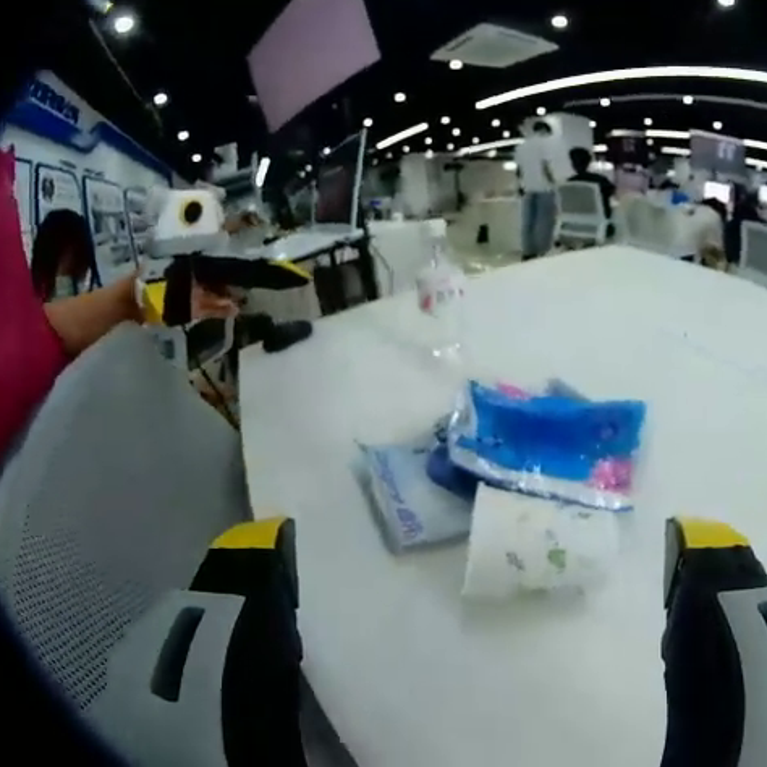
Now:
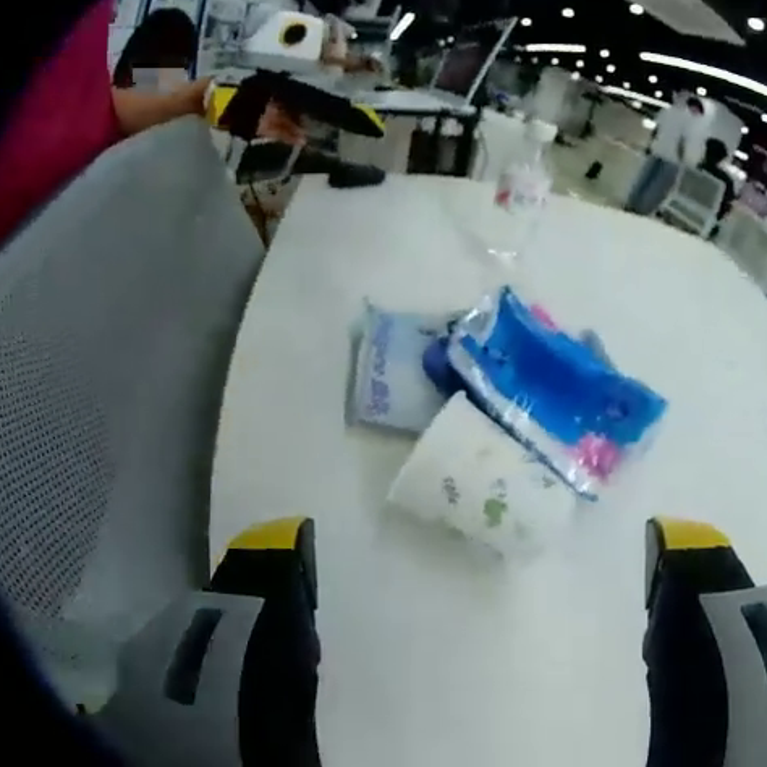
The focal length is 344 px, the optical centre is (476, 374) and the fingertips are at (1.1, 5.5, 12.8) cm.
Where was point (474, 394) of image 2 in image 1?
[489, 479]
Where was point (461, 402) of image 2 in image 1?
[485, 490]
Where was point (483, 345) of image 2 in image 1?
[475, 438]
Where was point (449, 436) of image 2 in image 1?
[490, 520]
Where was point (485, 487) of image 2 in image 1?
[540, 544]
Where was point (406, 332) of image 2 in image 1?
[404, 458]
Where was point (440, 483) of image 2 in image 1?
[505, 559]
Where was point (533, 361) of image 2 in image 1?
[522, 430]
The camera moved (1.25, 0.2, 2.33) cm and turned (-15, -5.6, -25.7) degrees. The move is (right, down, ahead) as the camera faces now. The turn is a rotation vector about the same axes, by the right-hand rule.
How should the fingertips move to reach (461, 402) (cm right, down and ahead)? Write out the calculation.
Same point in image 1: (485, 490)
Lens distortion: too large to triangulate
Depth by eye ~ 16.4 cm
Right of the camera = (x - centre x) * depth / focal length = (461 - 476) * 16.4 / 344 = -0.7 cm
Down from the camera = (y - centre y) * depth / focal length = (402 - 374) * 16.4 / 344 = 1.3 cm
Offset = (right, down, depth) - fingertips = (-0.7, 1.3, 16.4) - (1.1, 5.5, 12.8) = (-1.8, -4.2, 3.6) cm
Would the fingertips close on that exact spot? no
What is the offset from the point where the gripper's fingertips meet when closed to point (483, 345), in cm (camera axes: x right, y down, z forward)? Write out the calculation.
Same point in image 1: (475, 438)
Lens distortion: small
With the camera's turn undone = (475, 438) rotated by (15, 5.6, 25.7) degrees = (500, 351)
Disparity in x = 500 - 483 = 17 px
Pixels from centre = 500 - 476 = 24 px
Depth = (focal length * move right - pixels from centre * move ahead) / disparity = (344 * 1.25 - 24 * 2.33) / 17 = (430 - 55.92) / 17 = 374.08 / 17 = 22.0 cm
Right of the camera = (x - centre x) * depth / focal length = (483 - 476) * 22.0 / 344 = 0.4 cm
Down from the camera = (y - centre y) * depth / focal length = (345 - 374) * 22.0 / 344 = -1.9 cm
Offset = (right, down, depth) - fingertips = (0.4, -1.9, 22.0) - (1.1, 5.5, 12.8) = (-0.7, -7.4, 9.2) cm
Would the fingertips close on that exact spot? no
